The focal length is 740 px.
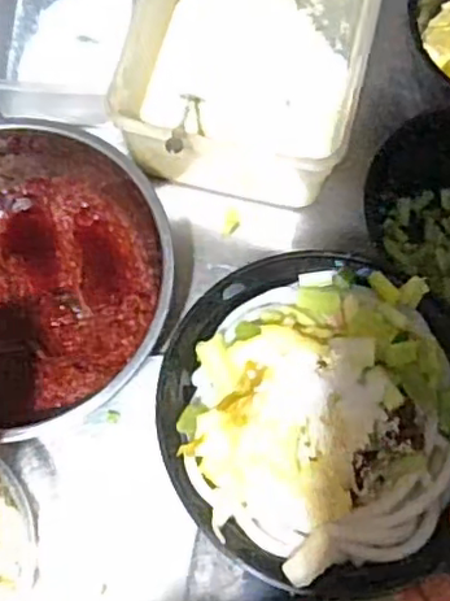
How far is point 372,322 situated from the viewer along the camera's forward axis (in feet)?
1.211

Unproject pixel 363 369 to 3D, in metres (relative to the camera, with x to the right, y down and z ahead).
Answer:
(0.066, 0.032, 0.354)

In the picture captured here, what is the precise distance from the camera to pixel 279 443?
34.5 cm

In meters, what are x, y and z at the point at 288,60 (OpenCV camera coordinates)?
(0.060, -0.226, 0.690)

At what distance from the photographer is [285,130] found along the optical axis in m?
0.660

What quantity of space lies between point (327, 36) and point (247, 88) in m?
0.096

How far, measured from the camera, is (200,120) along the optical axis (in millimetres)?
661

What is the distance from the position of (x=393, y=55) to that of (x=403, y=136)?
0.097m

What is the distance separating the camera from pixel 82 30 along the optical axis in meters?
0.698

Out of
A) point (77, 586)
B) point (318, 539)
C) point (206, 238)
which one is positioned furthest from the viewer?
point (206, 238)

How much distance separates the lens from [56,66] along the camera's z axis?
67.6 cm

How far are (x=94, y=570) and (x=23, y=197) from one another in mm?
306

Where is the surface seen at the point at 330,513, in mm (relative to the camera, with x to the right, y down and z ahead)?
(48, 98, 348)

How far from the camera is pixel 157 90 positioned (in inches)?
26.38

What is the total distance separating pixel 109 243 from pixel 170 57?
0.194m

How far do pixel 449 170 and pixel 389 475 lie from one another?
365 mm

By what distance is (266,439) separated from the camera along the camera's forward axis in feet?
1.134

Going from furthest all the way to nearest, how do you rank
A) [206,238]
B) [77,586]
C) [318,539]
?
[206,238]
[77,586]
[318,539]

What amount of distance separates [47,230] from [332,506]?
0.375 meters

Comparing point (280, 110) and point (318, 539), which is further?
point (280, 110)

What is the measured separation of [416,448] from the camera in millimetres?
363

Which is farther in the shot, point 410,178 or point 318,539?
point 410,178

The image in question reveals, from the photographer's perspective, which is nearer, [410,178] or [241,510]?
[241,510]
